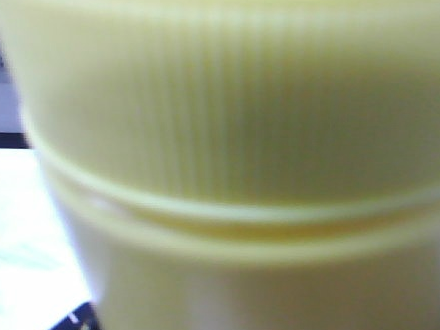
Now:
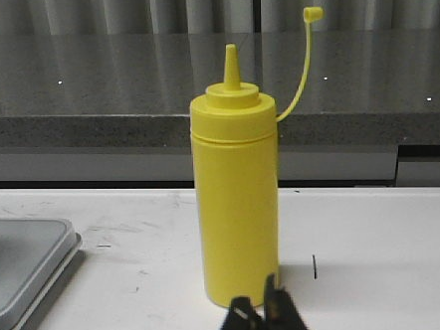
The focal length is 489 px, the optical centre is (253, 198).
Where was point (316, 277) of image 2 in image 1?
out of view
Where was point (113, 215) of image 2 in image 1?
[10, 218]
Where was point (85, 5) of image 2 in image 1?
out of view
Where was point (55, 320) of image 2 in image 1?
out of view
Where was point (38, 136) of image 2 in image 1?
out of view
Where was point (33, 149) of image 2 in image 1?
out of view
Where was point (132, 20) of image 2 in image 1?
out of view
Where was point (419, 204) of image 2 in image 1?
out of view
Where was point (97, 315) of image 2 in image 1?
out of view
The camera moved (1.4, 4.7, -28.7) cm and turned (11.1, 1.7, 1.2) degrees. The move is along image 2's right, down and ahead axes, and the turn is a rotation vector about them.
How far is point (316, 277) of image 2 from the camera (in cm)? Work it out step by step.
Match in image 1: out of view, so can't triangulate
Depth ≈ 43.1 cm
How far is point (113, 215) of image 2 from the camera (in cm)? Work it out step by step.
Match in image 1: (10, 218)
Lens distortion: small
Without the rotation = (10, 218) rotated by (-11.1, -1.7, -1.2) degrees = (-14, 322)
Parallax in x = -14 − 113 = -127 px
Pixels from centre = -14 − 253 = -267 px
Depth = (focal length × move right − pixels from centre × move ahead) / parallax = (489 × 1.4 − (-267) × (-28.7)) / (-127) = (684.6 − 7662.9) / (-127) = -6978.3 / (-127) = 54.9 cm
